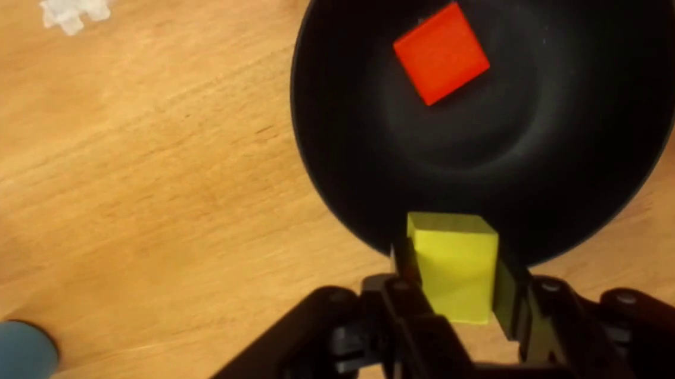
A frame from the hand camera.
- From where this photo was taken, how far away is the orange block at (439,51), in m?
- about 0.221 m
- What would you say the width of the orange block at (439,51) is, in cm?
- about 3.8 cm
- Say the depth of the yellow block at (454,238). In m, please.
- about 0.149 m
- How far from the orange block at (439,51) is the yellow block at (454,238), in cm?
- about 11.7 cm
